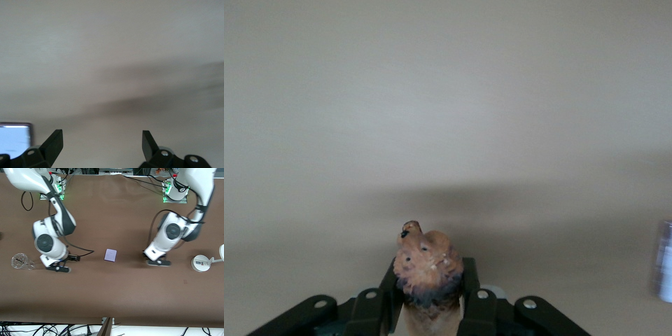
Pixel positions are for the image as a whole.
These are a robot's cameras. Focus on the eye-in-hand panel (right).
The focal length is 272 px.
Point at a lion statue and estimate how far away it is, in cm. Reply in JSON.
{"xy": [427, 269], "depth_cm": 12.9}
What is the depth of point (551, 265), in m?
0.294
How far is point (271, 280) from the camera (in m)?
0.281
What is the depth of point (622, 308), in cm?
30.1
